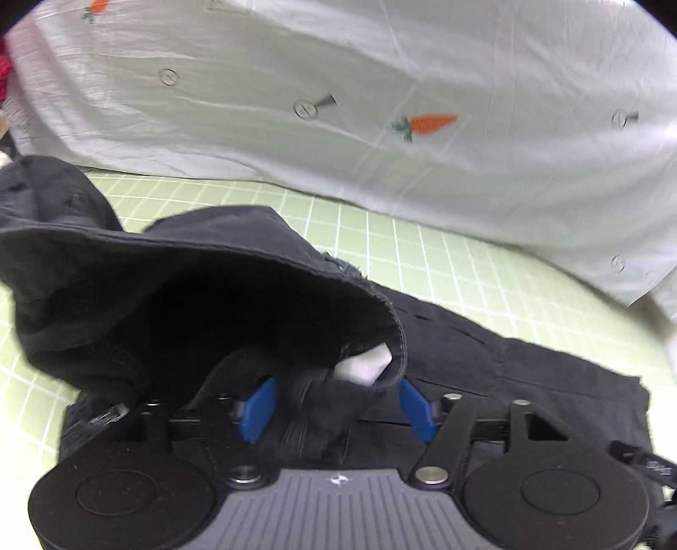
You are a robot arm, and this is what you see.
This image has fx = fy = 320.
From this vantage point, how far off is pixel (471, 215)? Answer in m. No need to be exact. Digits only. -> 0.41
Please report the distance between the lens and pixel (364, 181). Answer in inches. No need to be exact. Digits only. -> 16
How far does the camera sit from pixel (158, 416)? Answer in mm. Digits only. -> 78
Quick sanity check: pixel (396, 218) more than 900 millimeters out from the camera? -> No
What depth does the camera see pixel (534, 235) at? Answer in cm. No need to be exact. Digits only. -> 41
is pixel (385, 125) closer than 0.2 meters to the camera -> No
